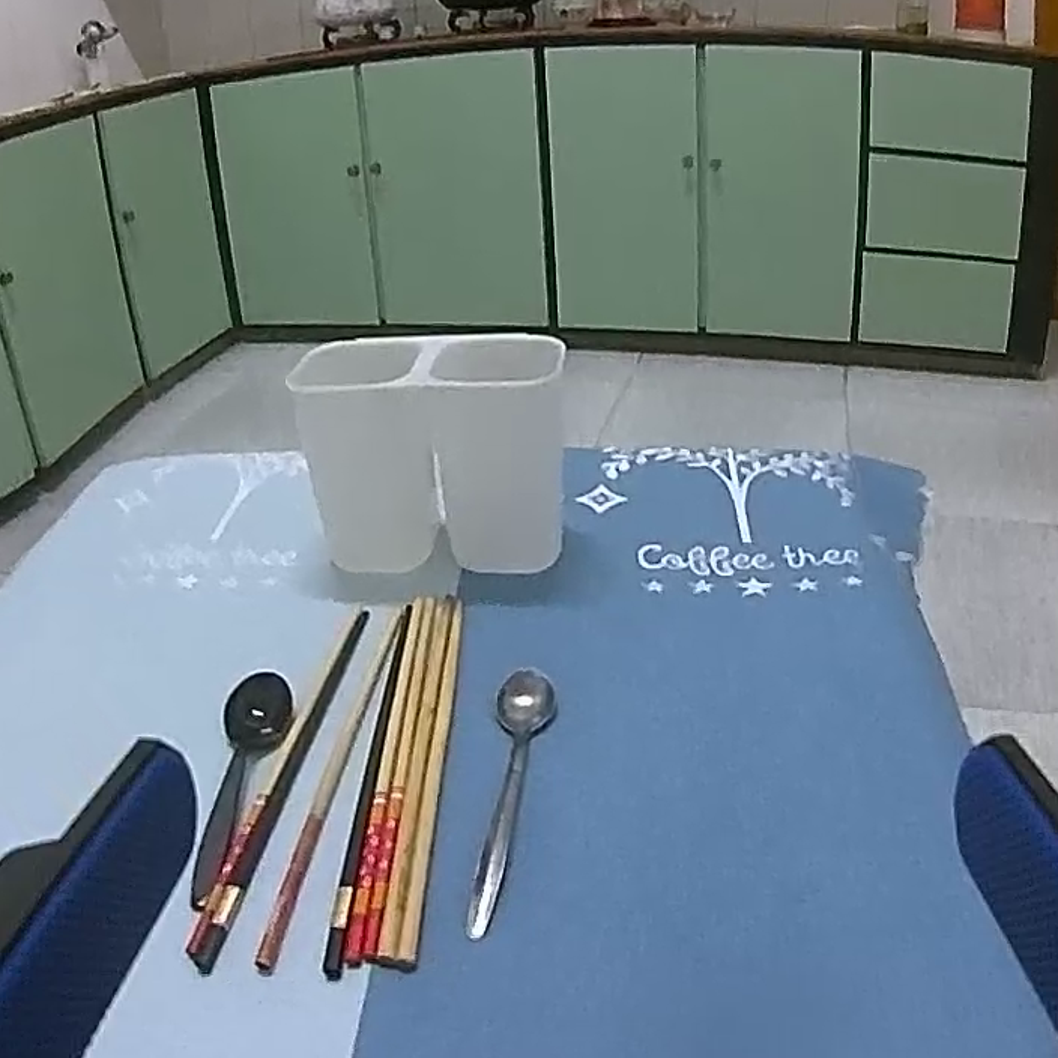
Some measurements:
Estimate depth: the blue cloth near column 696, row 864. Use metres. The depth is 0.350 m.
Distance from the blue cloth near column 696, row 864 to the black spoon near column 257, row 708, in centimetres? Approximately 22.1 cm.
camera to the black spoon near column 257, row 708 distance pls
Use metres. About 0.423 m from the camera.
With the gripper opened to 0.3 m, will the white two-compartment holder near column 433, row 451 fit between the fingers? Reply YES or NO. YES.
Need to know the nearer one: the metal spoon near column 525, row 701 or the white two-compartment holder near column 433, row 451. Closer: the metal spoon
